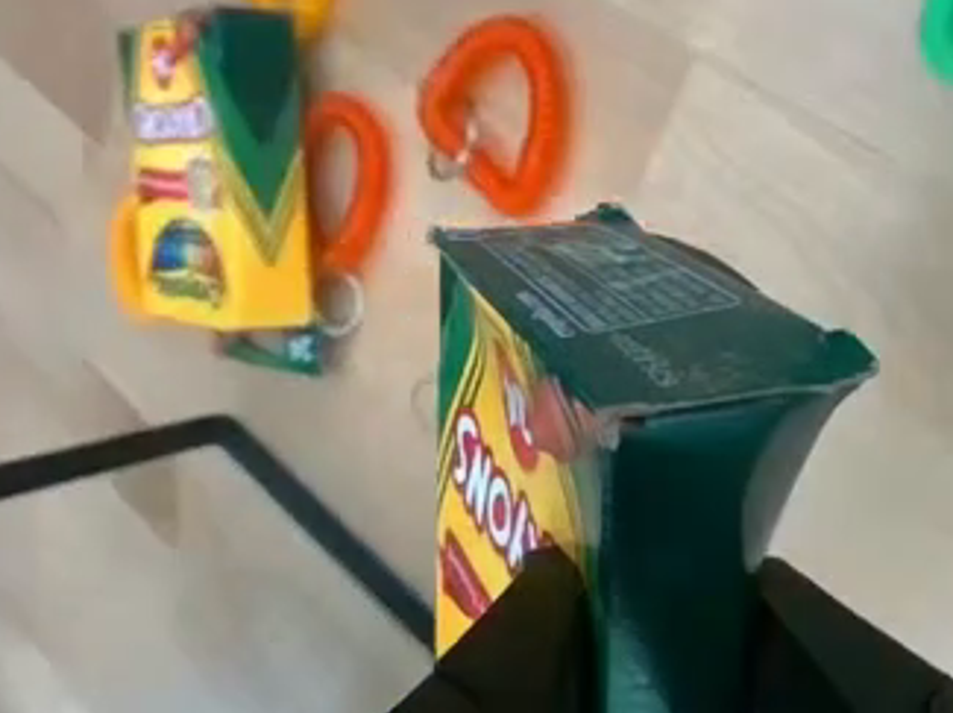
Query: How far does the yellow-and-green crayon box near x=209, y=242 lie from the point of view of this shot (millimeters)? Just the number.
Result: 308
Query: How long is the yellow-and-green crayon box near x=209, y=242 from one end to the other (millimeters)? Just the number.
Result: 97
